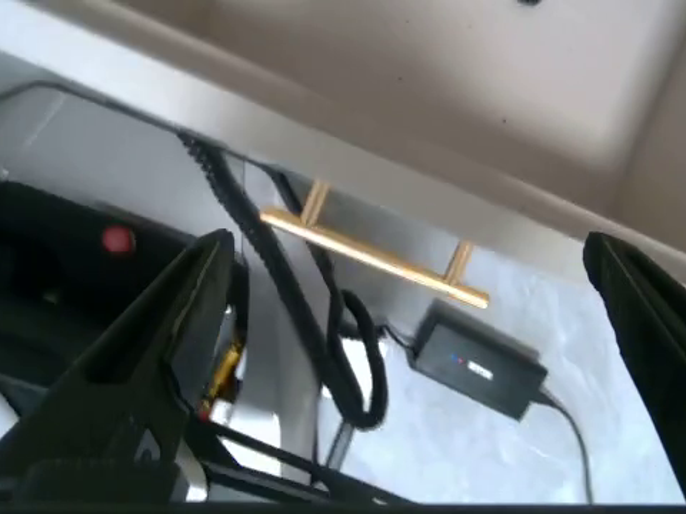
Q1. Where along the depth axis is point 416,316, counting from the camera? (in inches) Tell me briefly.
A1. In this image, the depth of point 416,316 is roughly 30.4 in.

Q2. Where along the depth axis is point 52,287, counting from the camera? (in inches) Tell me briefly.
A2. In this image, the depth of point 52,287 is roughly 21.0 in.

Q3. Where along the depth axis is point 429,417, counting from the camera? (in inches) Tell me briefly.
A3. In this image, the depth of point 429,417 is roughly 31.7 in.

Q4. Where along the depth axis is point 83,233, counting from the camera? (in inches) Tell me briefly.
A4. In this image, the depth of point 83,233 is roughly 20.3 in.

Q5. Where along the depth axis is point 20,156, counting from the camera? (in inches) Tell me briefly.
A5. In this image, the depth of point 20,156 is roughly 19.9 in.

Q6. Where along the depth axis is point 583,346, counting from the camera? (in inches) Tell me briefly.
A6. In this image, the depth of point 583,346 is roughly 30.2 in.

